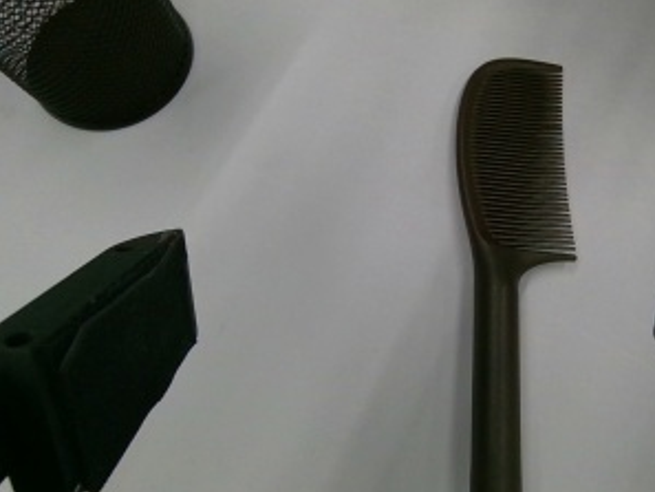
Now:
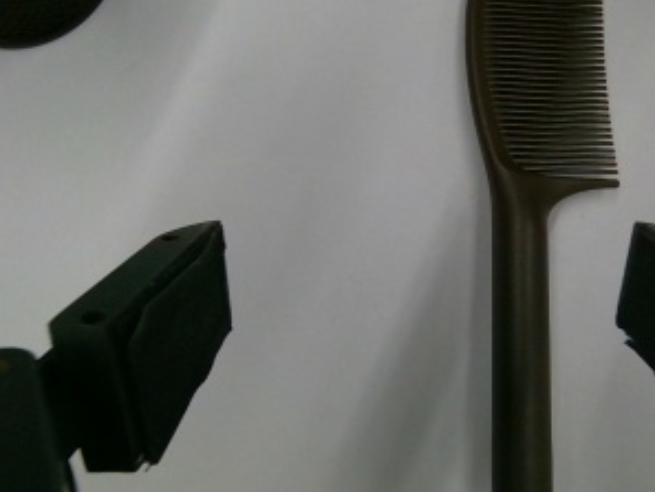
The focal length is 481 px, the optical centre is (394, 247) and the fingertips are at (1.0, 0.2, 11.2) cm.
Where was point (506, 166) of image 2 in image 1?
[485, 239]
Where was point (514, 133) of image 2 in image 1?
[492, 212]
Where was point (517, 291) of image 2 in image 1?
[493, 342]
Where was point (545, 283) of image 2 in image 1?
[517, 337]
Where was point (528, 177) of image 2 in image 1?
[503, 249]
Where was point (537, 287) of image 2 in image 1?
[509, 340]
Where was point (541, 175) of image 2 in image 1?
[513, 248]
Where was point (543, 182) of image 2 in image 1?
[515, 253]
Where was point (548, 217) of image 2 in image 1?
[519, 282]
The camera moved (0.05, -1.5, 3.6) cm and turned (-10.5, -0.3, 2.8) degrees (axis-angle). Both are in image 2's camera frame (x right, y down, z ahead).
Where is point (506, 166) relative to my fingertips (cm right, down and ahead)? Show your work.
Match in image 1: (485, 239)
Lens distortion: small
Without the rotation = (485, 239) rotated by (10.5, 0.3, -2.8) degrees = (487, 145)
Disparity in y = 145 - 166 = -21 px
Pixels from centre = 145 - 247 = -102 px
Depth = (focal length * move down - pixels from centre * move ahead) / disparity = (481 * (-1.5) - (-102) * 3.6) / (-21) = (-721.5 - (-367.2)) / (-21) = -354.3 / (-21) = 16.9 cm
Right of the camera = (x - centre x) * depth / focal length = (506 - 394) * 16.9 / 481 = 3.9 cm
Down from the camera = (y - centre y) * depth / focal length = (166 - 247) * 16.9 / 481 = -2.8 cm
Offset = (right, down, depth) - fingertips = (3.9, -2.8, 16.9) - (1.0, 0.2, 11.2) = (2.9, -3.0, 5.7) cm
Would closing now pinch that exact spot? no
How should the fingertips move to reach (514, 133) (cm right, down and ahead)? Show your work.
Match in image 1: (492, 212)
Lens distortion: small
Without the rotation = (492, 212) rotated by (10.5, 0.3, -2.8) degrees = (494, 116)
Disparity in x = 494 - 514 = -20 px
Pixels from centre = 494 - 394 = 100 px
Depth = (focal length * move right - pixels from centre * move ahead) / disparity = (481 * 0.05 - 100 * 3.6) / (-20) = (24.05 - 360) / (-20) = -335.95 / (-20) = 16.8 cm
Right of the camera = (x - centre x) * depth / focal length = (514 - 394) * 16.8 / 481 = 4.2 cm
Down from the camera = (y - centre y) * depth / focal length = (133 - 247) * 16.8 / 481 = -4.0 cm
Offset = (right, down, depth) - fingertips = (4.2, -4.0, 16.8) - (1.0, 0.2, 11.2) = (3.2, -4.2, 5.6) cm
Would closing now pinch that exact spot? no
